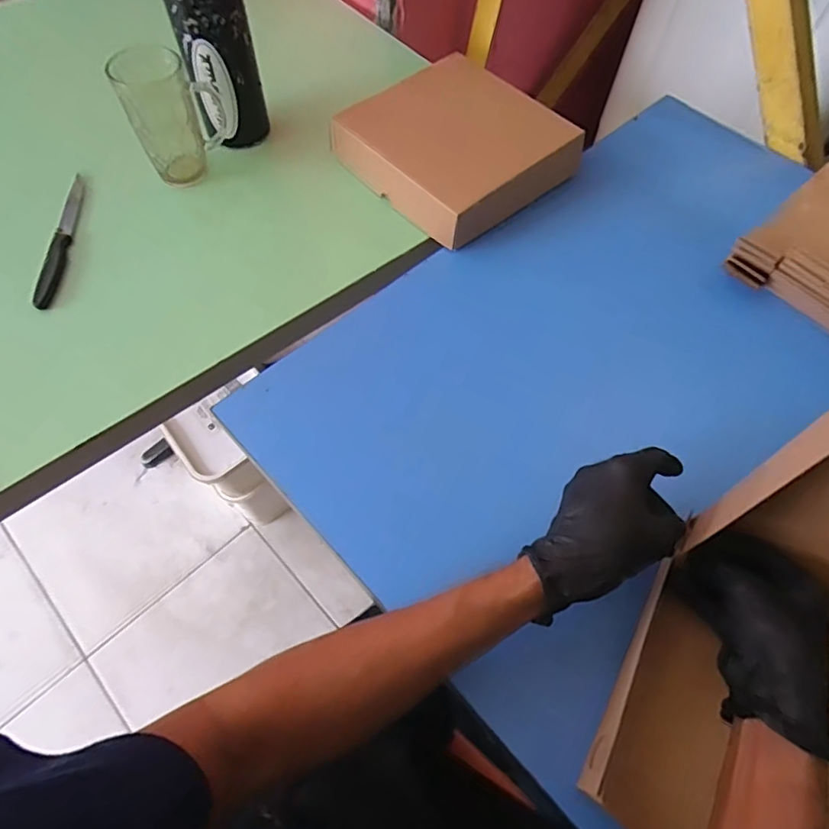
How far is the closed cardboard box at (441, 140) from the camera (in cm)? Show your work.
Edge pixels: (330, 127), (583, 143)
True span ~ 31.8 cm
Span in the image = sqrt((583 - 330)**2 + (143 - 127)**2) = 254 px
Focal length ~ 520 px
Depth = focal length * true span / span in the image = 520 * 31.8 / 254 = 65.1 cm
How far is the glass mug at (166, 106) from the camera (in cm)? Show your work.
Edge pixels: (129, 47), (199, 180)
True span ~ 17.5 cm
Span in the image = sqrt((199 - 129)**2 + (180 - 47)**2) = 150 px
Depth = focal length * true span / span in the image = 520 * 17.5 / 150 = 60.7 cm
